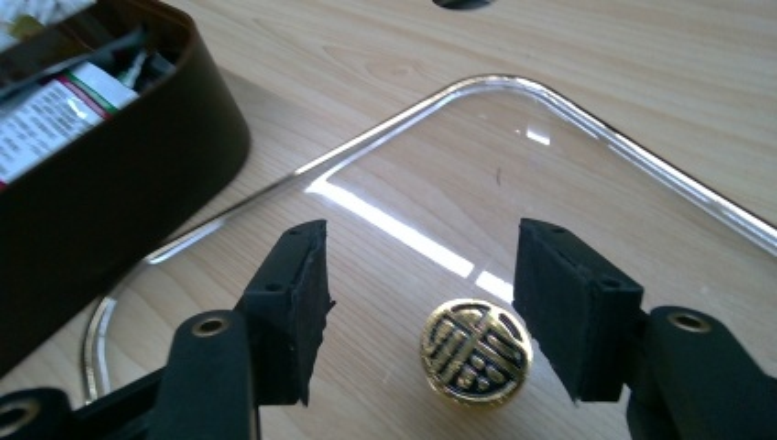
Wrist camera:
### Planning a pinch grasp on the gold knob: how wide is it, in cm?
4.0 cm.

